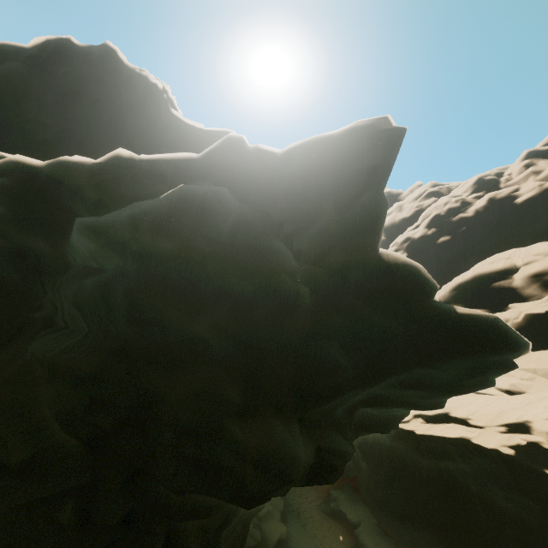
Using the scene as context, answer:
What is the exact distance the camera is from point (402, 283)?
5902mm

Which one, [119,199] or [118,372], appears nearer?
[118,372]

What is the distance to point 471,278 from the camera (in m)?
27.1

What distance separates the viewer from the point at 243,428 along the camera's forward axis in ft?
14.1

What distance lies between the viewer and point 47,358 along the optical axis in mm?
5445

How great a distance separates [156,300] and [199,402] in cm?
179

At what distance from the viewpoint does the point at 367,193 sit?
538 centimetres

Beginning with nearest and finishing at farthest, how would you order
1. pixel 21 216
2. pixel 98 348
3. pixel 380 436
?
pixel 98 348
pixel 21 216
pixel 380 436

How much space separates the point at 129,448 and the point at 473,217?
50913 mm

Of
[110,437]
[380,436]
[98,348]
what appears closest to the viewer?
[110,437]

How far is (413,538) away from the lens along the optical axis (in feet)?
59.0

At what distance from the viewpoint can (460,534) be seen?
50.8ft

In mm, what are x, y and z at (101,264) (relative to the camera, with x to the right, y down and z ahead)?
(-3643, -208, 5785)

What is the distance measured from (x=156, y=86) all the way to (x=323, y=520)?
160ft

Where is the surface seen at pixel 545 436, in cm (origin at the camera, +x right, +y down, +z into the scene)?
(1064, 635, 1073)

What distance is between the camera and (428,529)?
1608 centimetres

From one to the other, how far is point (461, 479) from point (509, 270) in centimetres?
1912

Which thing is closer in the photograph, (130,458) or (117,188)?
(130,458)

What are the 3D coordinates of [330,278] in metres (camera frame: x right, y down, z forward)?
(1.18, 0.10, 5.75)

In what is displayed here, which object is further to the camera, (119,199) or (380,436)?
(380,436)

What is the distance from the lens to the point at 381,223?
5555mm

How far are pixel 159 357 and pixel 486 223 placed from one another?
49435 mm

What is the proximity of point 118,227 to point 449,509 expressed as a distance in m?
21.5
